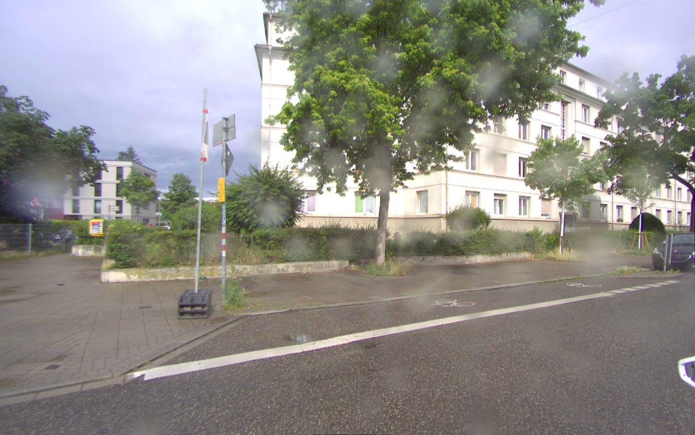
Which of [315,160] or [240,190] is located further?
[240,190]

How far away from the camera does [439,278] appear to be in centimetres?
983

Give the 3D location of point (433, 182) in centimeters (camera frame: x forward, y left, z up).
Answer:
(2452, -572, 251)

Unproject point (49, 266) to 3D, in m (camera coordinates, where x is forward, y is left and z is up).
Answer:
(10.53, 8.87, -1.32)

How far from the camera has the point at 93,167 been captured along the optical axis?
19701mm

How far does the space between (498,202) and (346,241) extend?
67.1 feet

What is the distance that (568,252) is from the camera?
16.9 metres

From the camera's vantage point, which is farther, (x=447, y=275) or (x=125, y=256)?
(x=447, y=275)

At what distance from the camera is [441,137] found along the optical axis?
9475mm

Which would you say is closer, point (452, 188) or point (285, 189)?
point (285, 189)

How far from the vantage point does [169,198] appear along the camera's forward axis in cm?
4661

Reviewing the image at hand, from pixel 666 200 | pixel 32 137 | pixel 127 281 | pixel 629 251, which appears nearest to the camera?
pixel 127 281

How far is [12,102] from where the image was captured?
55.0 feet

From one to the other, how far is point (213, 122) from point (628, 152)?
32.6m

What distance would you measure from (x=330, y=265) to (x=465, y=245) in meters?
6.43

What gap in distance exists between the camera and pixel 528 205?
1163 inches

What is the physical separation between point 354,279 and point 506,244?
26.9 feet

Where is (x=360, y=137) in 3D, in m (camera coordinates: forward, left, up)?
(9.15, -0.27, 2.03)

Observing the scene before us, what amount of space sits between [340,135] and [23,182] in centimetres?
1786

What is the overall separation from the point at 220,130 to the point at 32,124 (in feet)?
53.6

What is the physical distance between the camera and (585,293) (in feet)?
25.6

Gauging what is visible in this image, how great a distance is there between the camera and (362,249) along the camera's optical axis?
1219cm

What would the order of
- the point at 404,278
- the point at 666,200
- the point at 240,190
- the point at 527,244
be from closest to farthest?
1. the point at 404,278
2. the point at 240,190
3. the point at 527,244
4. the point at 666,200
